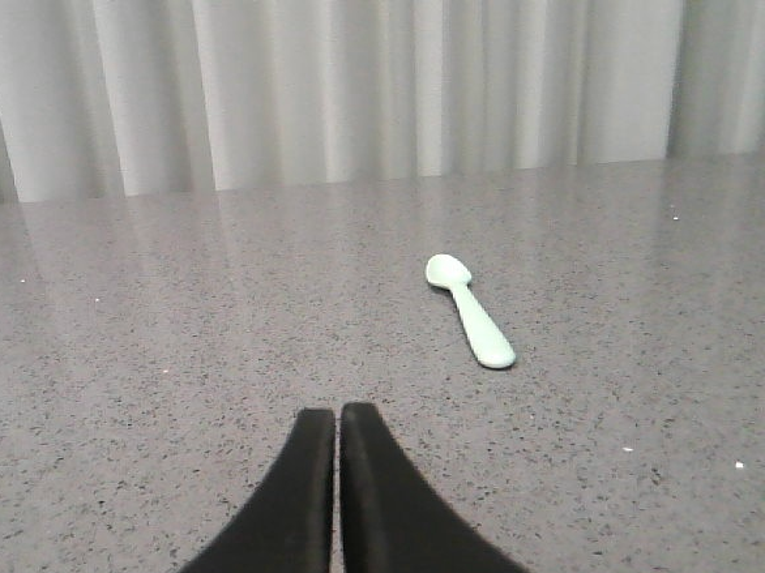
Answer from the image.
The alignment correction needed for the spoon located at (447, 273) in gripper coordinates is 3.6 in right and 3.8 in down.
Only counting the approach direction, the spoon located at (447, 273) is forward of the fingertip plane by 13.8 in.
